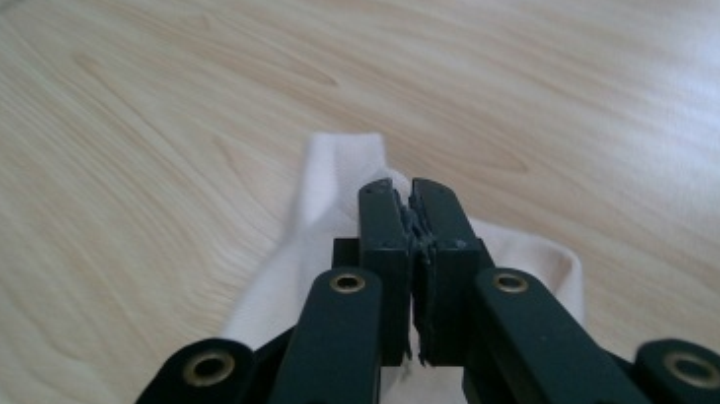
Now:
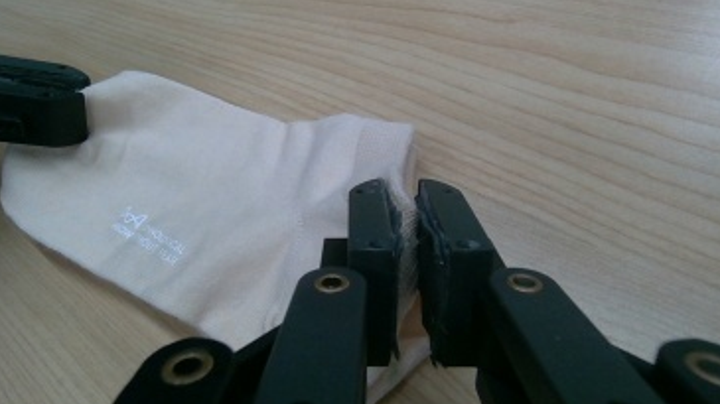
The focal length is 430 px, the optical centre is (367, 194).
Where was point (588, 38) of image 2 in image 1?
out of view
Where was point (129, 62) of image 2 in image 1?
out of view
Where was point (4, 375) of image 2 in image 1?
out of view
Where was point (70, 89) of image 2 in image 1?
out of view
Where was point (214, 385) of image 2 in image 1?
on the gripper
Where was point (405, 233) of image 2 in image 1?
moved
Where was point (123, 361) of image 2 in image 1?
out of view
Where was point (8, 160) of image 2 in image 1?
out of view
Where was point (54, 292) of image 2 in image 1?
out of view
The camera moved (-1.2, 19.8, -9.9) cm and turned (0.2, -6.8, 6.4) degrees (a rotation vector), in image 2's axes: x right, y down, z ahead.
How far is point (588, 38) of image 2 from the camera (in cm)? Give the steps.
Same point in image 1: out of view, so can't triangulate
Depth ≈ 16.5 cm
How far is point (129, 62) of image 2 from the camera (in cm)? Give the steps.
Same point in image 1: out of view, so can't triangulate
Depth ≈ 24.0 cm
